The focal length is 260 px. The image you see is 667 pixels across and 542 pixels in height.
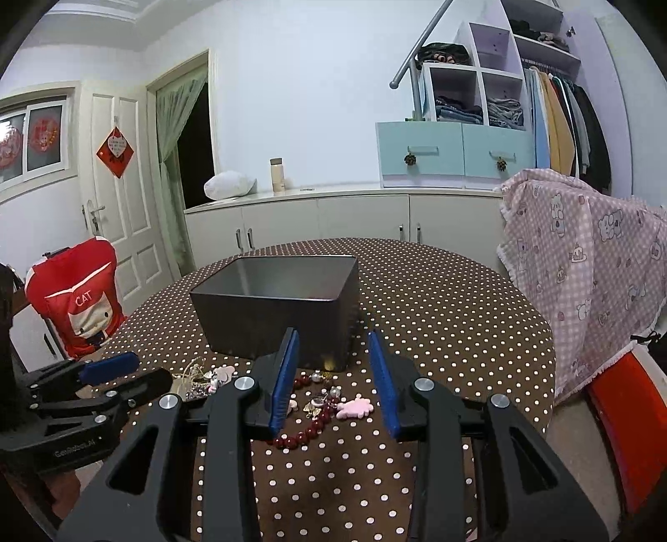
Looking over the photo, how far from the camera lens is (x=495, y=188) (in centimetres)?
86.7

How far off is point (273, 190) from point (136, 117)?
1.545 metres

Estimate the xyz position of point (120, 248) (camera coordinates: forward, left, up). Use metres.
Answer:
(1.440, 1.592, 0.178)

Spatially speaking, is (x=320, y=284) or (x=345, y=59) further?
(x=345, y=59)

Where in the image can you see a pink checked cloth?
[584, 267]

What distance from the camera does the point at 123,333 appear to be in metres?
0.260

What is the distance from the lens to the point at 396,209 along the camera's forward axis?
985 millimetres

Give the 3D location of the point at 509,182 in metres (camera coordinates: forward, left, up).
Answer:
(0.819, -0.712, 0.363)

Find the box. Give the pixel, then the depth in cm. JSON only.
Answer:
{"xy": [279, 309], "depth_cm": 18.8}

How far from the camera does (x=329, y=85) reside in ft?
3.948

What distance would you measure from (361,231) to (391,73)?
96.2 cm

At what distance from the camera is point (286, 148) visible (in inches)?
55.87

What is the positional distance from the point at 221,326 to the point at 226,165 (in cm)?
168.1

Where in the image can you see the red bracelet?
[313, 428]

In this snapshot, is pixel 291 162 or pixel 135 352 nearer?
pixel 135 352

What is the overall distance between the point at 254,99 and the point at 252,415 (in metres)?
1.782

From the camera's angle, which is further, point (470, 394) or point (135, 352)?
point (135, 352)

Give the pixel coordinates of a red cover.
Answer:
[77, 304]

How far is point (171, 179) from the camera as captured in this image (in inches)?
80.78

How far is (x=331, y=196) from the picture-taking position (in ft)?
3.366

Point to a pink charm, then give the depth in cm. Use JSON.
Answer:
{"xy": [357, 409], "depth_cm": 15.8}

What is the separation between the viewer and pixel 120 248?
4.706 feet
